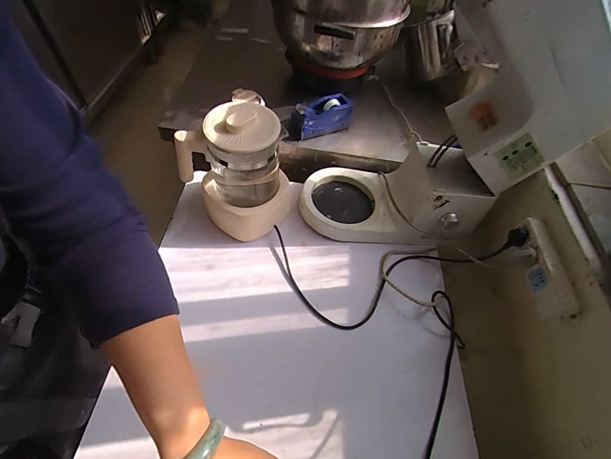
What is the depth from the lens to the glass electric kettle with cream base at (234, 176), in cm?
61.8
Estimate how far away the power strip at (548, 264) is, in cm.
51.9
